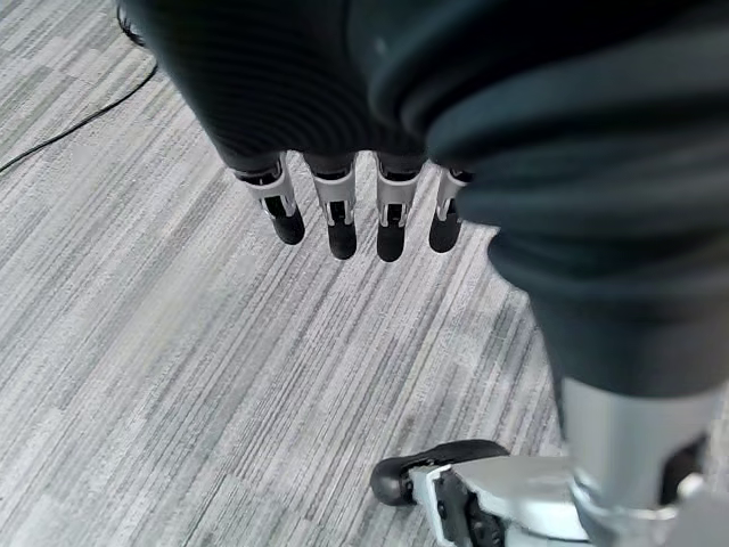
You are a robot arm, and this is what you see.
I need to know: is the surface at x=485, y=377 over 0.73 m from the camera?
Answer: No
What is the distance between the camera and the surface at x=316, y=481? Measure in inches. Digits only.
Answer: 17.6
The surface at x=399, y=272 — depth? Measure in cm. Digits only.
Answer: 52.4
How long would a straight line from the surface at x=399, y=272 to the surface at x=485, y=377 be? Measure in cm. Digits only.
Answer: 19.0
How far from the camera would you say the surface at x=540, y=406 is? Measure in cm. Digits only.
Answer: 47.6
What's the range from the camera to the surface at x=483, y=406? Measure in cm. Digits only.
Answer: 47.4
